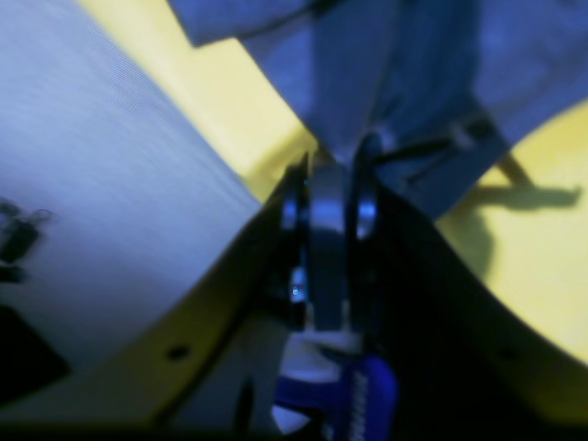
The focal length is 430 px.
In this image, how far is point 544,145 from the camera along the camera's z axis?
176 mm

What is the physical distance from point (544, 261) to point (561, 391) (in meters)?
0.199

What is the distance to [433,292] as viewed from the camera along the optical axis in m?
0.068

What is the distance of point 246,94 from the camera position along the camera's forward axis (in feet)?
0.620

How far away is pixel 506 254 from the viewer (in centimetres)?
22.0

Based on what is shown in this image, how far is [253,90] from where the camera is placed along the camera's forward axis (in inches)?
7.37

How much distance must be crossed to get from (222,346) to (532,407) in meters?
0.041

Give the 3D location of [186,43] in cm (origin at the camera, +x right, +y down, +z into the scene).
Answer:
(-4.4, -7.4, 17.9)

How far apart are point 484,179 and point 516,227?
36mm

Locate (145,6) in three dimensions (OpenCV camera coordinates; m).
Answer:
(-0.058, -0.085, 0.173)

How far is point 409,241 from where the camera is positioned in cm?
8.2

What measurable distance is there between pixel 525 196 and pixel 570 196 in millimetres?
20

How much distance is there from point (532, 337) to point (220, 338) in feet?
0.148

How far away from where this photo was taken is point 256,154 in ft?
0.682

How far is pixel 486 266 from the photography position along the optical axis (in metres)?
0.228

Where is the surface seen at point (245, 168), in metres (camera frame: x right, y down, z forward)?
(-0.023, -0.026, 0.213)

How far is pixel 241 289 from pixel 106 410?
2.8cm

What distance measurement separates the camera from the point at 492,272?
0.230 metres
